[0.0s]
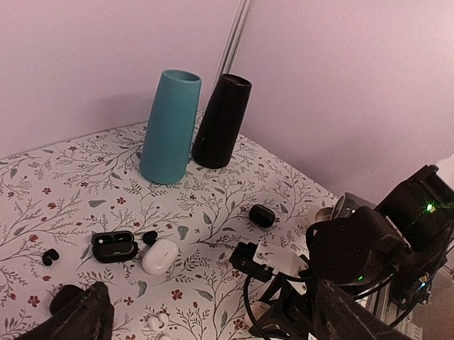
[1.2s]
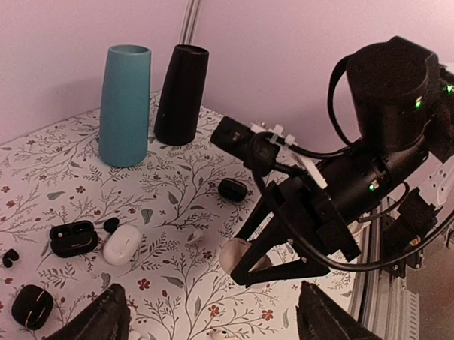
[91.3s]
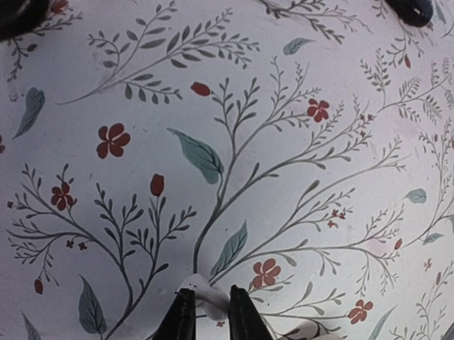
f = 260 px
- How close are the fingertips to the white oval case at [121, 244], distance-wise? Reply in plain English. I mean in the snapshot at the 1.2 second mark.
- Distance from the fingertips to the white oval case at [121, 244]: 0.252 m.
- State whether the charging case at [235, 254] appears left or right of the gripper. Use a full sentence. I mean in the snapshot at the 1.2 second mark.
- To reach the charging case at [235, 254], the hand has to go right.
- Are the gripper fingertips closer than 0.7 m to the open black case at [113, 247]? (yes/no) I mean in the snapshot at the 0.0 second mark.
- Yes
